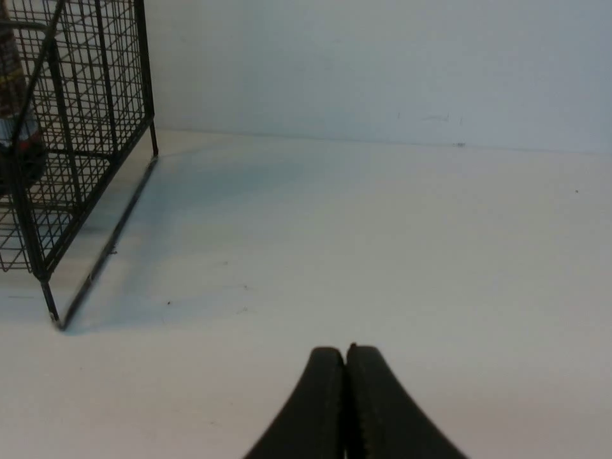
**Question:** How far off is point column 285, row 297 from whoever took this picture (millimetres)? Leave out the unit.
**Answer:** 397

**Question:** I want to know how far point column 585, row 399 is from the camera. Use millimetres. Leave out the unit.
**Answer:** 327

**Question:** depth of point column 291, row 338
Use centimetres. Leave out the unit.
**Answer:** 36.4

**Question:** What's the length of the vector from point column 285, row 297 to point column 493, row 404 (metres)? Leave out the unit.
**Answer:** 0.150

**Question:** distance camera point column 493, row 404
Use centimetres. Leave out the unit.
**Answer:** 32.3

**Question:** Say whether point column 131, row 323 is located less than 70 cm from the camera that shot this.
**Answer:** yes

